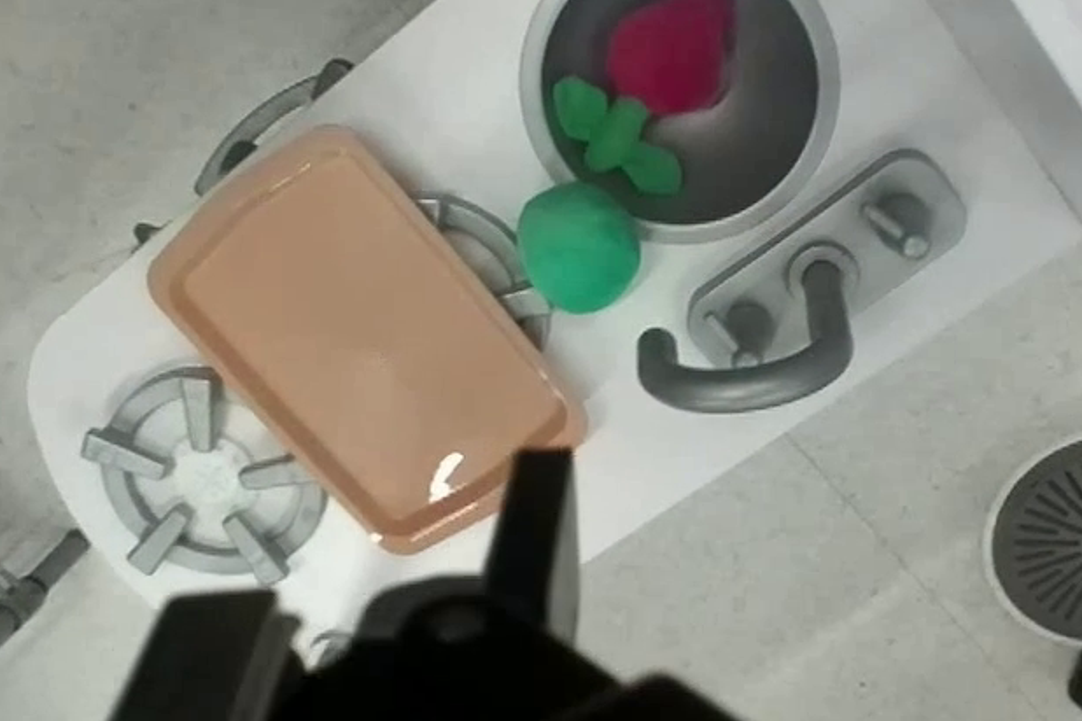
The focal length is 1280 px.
Q: Would the robot find the smooth green ball at pixel (580, 247) too wide for its fingers, which open to 10cm? Return a boolean.
A: False
Q: Imagine someone sliding the smooth green ball at pixel (580, 247) over to the pink rectangular tray at pixel (370, 340). Right or left, in the image?
A: Left
